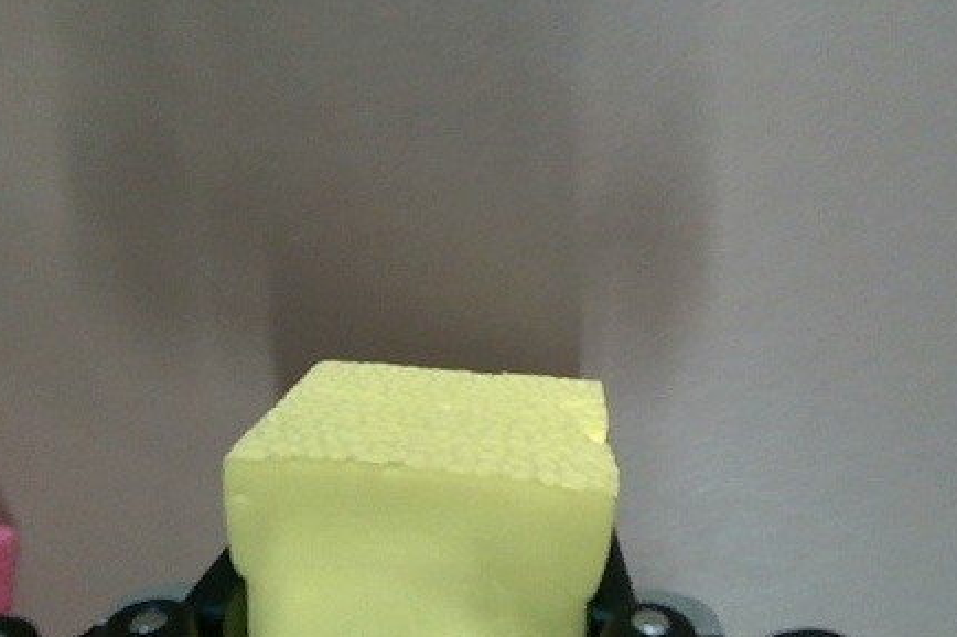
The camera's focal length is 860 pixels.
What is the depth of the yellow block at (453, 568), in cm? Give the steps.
Actual size ≈ 5.2 cm
Edges: (237, 565), (601, 571)
Size in pixels = √((601 − 237)² + (571 − 565)²) = 364 px
Depth = focal length × actual size ÷ size in pixels = 860 × 5.2 ÷ 364 = 12.3 cm
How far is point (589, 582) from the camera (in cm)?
11.8
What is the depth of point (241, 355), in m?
0.203
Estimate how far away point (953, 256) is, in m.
0.184
